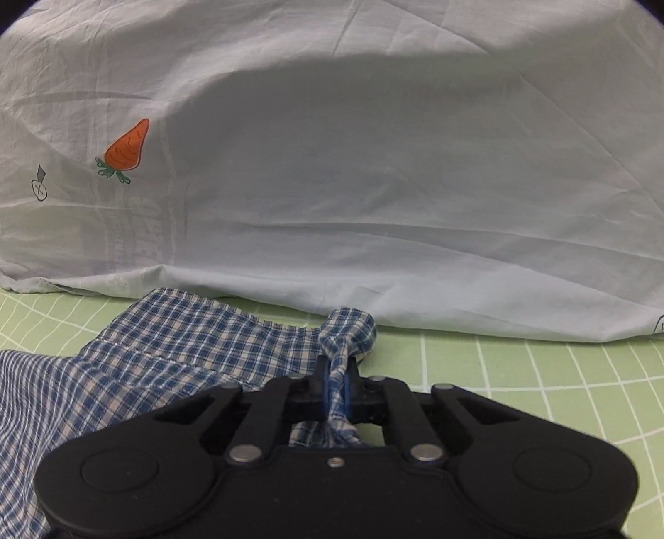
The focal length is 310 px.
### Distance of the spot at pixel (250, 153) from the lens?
16.9 centimetres

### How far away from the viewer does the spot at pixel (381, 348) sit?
18.4 centimetres

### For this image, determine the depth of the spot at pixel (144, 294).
21.4 centimetres

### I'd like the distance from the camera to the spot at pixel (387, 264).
20.1 centimetres

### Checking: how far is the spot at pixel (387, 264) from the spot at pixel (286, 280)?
6.8 centimetres

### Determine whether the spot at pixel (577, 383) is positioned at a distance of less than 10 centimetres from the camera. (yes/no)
no

